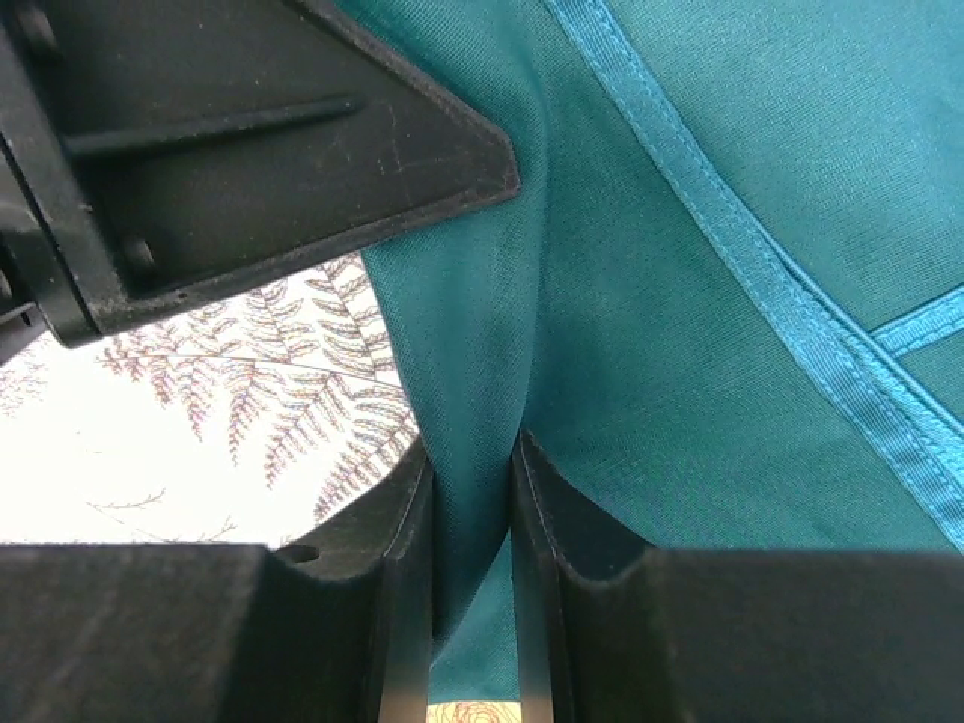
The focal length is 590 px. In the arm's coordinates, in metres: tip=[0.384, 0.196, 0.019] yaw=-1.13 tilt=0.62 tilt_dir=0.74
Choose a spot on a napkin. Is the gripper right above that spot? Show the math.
Napkin: at (723, 302)
Where the gripper would land: (477, 444)
Offset right in the image ≈ 0.056 m
Offset up in the image ≈ 0.037 m
Image right, in the arm's axes = (cos(yaw), sin(yaw)) = (cos(-1.13), sin(-1.13)) = (0.427, -0.904)
Image up, in the arm's axes = (-sin(yaw), cos(yaw)) = (0.904, 0.427)
Move = offset right × image right + offset up × image up = 0.056 × (0.427, -0.904) + 0.037 × (0.904, 0.427) = (0.057, -0.035) m
New position = tip + move = (0.384, 0.196) + (0.057, -0.035) = (0.441, 0.161) m
Distance to move = √(0.057² + (-0.035)²) = 0.067 m
Lined up (within 0.02 m)? 0.067 ≥ 0.02, so no
